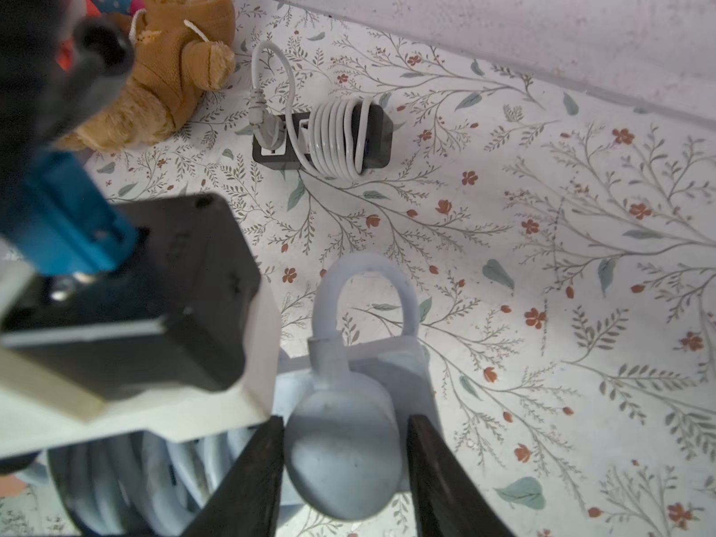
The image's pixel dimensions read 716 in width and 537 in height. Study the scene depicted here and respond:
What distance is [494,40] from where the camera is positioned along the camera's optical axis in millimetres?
372

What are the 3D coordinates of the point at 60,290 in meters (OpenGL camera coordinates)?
(-0.050, -0.003, -0.048)

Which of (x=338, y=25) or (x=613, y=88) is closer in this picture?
(x=613, y=88)

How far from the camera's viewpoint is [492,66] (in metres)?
0.356

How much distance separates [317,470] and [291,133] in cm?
29.6

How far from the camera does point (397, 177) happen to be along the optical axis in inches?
13.20

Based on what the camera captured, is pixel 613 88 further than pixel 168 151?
No

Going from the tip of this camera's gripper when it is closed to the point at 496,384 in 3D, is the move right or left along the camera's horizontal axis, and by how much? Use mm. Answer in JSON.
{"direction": "right", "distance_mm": 119}

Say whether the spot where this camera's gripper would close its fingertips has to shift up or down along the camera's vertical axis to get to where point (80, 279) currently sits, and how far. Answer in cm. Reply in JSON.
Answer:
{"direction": "up", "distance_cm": 4.7}

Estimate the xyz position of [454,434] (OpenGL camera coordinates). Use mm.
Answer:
(79, -128, -254)

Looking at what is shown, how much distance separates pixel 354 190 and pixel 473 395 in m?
0.224

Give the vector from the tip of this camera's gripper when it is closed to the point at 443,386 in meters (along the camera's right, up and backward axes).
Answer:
(0.077, -0.046, -0.170)

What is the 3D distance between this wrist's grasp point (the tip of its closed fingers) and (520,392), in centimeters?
21.5

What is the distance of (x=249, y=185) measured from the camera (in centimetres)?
37.0

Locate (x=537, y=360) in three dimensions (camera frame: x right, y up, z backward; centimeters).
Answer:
(14.9, -7.1, -26.0)

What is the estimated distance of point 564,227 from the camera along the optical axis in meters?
0.288

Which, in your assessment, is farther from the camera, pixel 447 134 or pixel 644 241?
pixel 447 134

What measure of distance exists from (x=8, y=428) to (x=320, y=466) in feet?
0.214

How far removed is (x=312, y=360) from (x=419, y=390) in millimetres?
35

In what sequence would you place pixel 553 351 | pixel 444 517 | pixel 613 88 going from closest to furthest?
pixel 444 517 < pixel 553 351 < pixel 613 88

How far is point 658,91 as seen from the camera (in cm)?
32.6

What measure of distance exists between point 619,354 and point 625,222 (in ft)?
0.365

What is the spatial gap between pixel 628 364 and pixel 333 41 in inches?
18.83

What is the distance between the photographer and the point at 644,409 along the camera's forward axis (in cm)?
23.8

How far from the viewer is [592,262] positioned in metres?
0.275

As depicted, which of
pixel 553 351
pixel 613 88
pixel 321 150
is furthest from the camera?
pixel 613 88

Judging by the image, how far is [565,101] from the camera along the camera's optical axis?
0.326 metres
